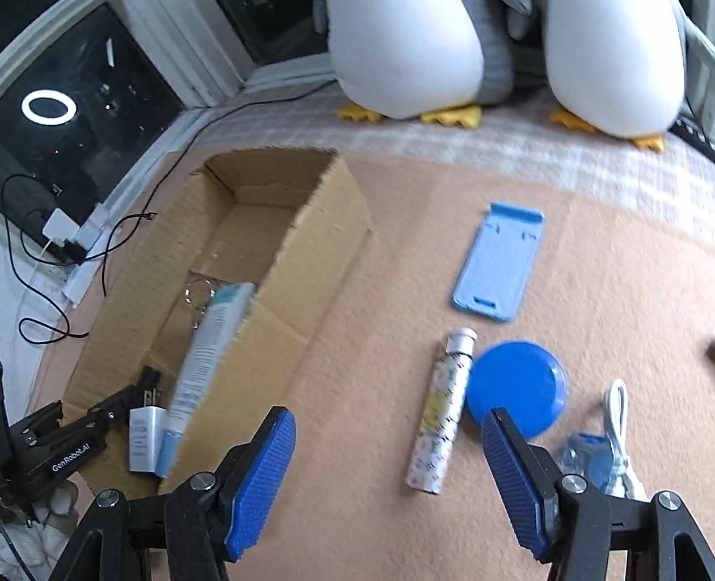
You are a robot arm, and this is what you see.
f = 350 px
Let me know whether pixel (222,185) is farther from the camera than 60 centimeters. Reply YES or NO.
NO
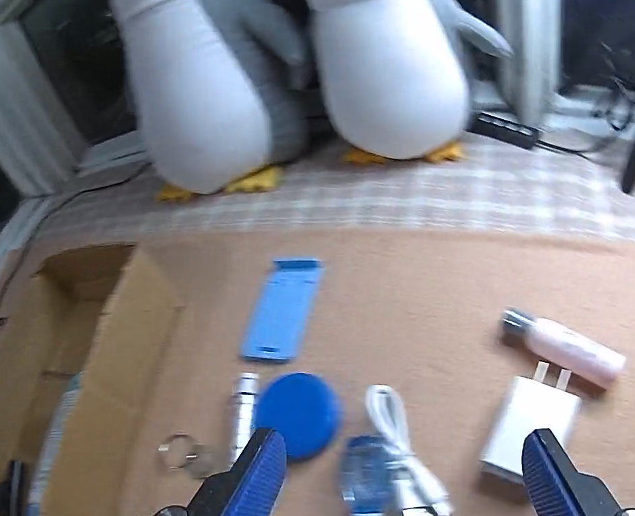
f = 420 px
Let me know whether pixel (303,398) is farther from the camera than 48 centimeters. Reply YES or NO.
NO
